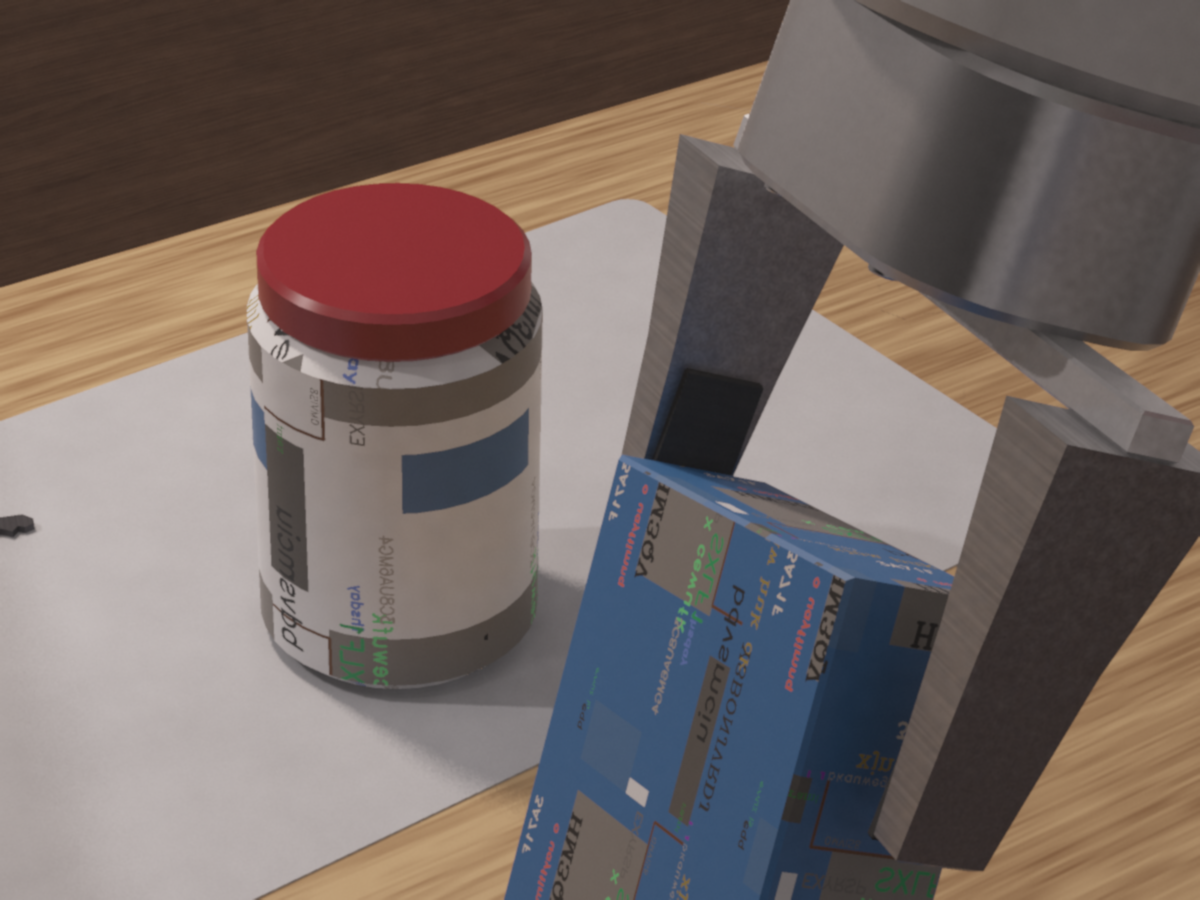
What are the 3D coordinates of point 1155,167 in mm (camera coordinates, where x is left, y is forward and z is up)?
(-71, 380, 36)

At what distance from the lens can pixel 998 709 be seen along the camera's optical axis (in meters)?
0.381

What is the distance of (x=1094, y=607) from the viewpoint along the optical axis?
0.376m

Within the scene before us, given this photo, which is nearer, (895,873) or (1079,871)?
(895,873)

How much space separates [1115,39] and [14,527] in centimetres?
59.3

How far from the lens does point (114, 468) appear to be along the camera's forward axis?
3.084 feet

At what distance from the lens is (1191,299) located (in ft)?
3.432

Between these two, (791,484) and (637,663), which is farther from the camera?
(791,484)

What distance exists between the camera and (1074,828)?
810 millimetres

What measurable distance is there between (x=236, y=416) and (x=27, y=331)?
92 mm

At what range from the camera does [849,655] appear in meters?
0.400

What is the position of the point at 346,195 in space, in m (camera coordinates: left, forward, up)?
(0.071, 0.832, 0.072)

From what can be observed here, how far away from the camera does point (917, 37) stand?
1.265 feet

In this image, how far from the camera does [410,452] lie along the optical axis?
79.9 cm

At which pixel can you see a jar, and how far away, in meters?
(396,433), 0.795 meters

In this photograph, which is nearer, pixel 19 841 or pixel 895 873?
pixel 895 873

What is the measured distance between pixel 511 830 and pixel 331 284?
0.156 metres

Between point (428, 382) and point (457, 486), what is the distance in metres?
0.036
